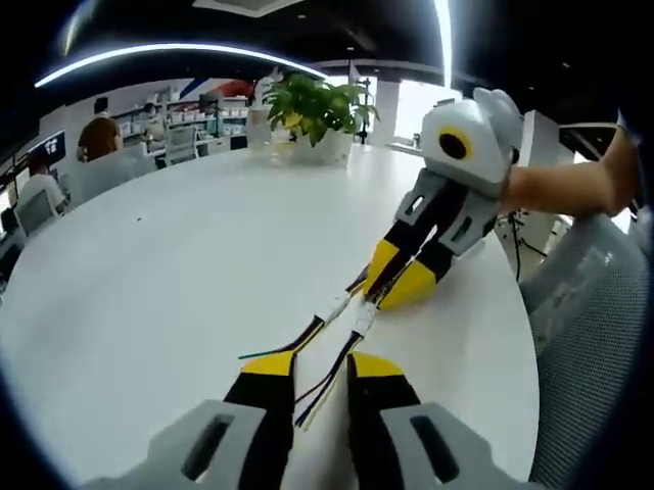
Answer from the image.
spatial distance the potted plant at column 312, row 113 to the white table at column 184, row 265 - 22.2 in
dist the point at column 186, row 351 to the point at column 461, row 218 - 9.2 in
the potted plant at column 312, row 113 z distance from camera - 21.3 in
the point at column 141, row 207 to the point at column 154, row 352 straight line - 15.4 in
